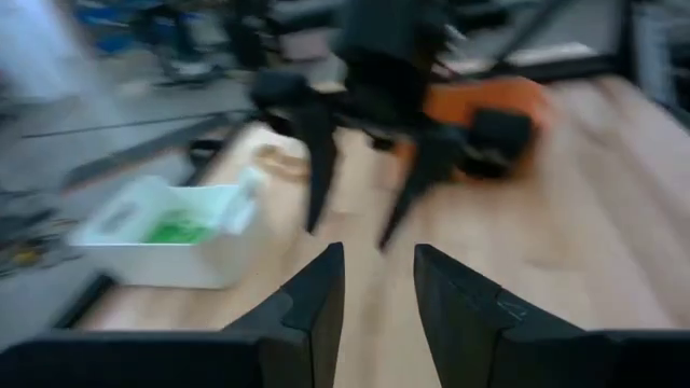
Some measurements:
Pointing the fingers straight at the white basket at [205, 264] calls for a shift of 6.4in to the left and 5.5in down.
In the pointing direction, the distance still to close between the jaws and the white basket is 8.9in.
